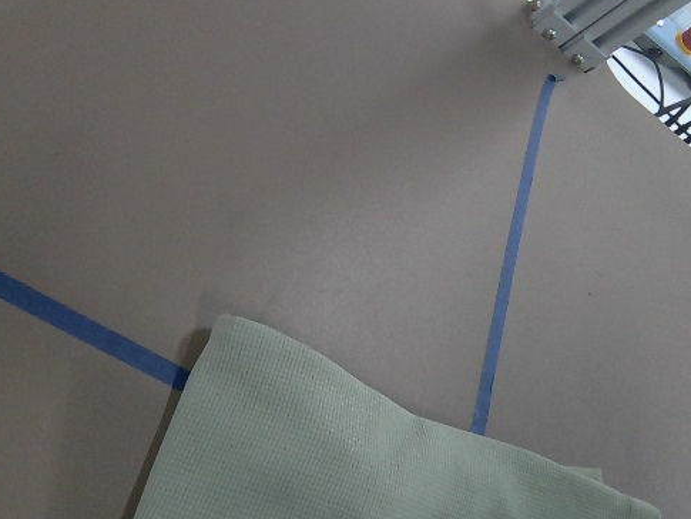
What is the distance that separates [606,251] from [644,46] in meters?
0.454

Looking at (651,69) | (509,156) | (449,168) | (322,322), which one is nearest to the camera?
(322,322)

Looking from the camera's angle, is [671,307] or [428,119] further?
[671,307]

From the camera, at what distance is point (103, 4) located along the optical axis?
1.096 feet

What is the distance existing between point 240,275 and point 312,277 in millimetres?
42

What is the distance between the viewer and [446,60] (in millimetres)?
470

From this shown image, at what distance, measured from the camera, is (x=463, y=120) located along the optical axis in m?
0.459

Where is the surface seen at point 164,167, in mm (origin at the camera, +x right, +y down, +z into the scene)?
(-89, -45, 324)

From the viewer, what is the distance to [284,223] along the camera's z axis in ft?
1.151

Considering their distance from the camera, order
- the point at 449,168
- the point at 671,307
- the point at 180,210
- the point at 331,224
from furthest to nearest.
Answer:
the point at 671,307 → the point at 449,168 → the point at 331,224 → the point at 180,210

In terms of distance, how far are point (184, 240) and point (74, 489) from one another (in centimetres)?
12.2

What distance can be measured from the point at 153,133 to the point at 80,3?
7.6cm

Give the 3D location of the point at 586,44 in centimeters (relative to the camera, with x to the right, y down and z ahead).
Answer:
(18.5, -16.5, 52.5)

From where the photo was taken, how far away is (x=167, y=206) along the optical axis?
318mm

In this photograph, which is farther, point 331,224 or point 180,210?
point 331,224

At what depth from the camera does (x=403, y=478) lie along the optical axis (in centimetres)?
34.0

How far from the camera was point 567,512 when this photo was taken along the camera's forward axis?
1.286ft

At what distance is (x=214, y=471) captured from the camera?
0.940 ft

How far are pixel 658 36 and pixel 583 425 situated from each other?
58.3cm

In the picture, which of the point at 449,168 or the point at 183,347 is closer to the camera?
the point at 183,347

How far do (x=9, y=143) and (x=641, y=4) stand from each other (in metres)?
0.431

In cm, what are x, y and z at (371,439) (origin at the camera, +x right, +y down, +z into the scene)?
(1.3, 9.2, 33.7)

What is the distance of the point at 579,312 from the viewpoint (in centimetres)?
46.0
